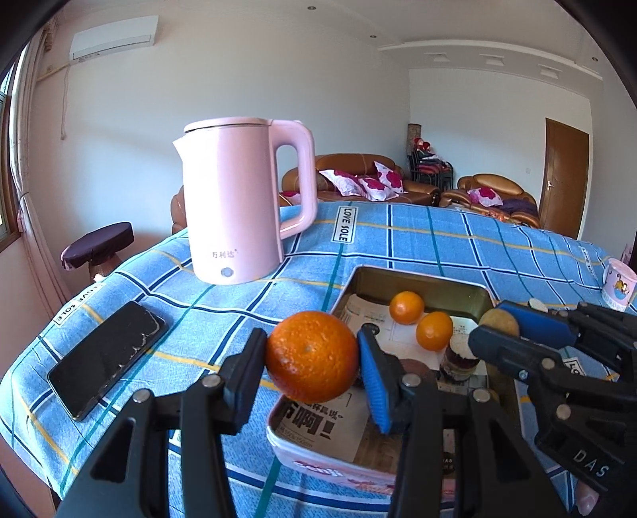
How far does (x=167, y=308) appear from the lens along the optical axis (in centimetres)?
25.9

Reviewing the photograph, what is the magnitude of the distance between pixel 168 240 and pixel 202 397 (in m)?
0.412

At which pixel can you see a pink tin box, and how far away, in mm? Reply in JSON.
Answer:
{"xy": [318, 466], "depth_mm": 95}

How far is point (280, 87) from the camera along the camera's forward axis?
2.018 meters

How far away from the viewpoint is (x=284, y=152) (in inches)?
93.96

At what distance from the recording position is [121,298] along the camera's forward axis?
0.791 feet

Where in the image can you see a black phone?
[105, 357]

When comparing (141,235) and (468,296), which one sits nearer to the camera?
(468,296)

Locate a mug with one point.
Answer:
(619, 282)

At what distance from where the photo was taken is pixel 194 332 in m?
0.226

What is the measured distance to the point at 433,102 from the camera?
125.17 inches

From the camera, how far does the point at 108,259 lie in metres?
1.192

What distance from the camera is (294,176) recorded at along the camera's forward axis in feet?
7.735

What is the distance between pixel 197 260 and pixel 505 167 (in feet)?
14.468

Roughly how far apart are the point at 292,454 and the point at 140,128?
7.450ft

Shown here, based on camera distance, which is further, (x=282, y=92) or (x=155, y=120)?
(x=282, y=92)

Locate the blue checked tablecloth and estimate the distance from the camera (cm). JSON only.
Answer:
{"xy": [437, 235], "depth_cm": 37.8}

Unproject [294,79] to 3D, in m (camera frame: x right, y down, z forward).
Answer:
(-0.190, -2.131, 2.071)

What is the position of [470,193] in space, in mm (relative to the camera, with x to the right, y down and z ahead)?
(2238, -1115, 2772)

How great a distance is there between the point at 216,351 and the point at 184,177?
0.216m

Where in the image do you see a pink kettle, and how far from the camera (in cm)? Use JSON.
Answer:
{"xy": [239, 203], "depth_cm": 28.1}

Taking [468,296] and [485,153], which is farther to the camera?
[485,153]
